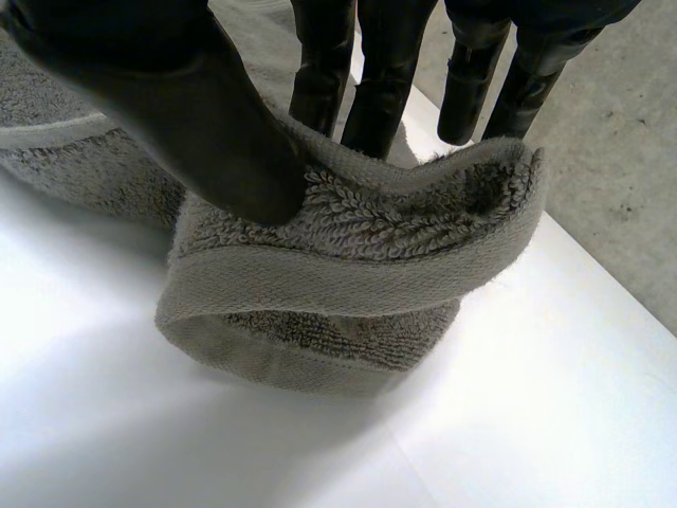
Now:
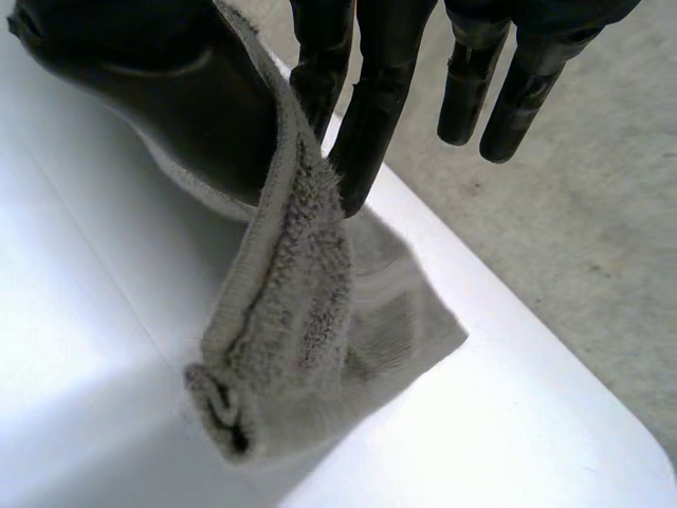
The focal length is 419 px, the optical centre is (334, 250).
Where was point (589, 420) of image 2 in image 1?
out of view
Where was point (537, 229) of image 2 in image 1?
out of view
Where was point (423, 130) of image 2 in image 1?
[564, 148]
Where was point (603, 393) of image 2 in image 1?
out of view
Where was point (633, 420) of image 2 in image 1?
out of view
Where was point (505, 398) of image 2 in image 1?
out of view
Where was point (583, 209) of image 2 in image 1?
out of view
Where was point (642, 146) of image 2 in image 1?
out of view
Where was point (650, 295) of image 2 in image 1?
out of view
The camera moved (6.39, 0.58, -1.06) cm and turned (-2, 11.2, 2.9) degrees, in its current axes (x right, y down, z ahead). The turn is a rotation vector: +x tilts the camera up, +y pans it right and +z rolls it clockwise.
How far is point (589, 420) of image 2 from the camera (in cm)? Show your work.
Match in image 1: out of view, so can't triangulate
Estimated depth: about 48.7 cm
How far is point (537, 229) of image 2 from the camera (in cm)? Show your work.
Match in image 1: out of view, so can't triangulate
Estimated depth: about 60.8 cm
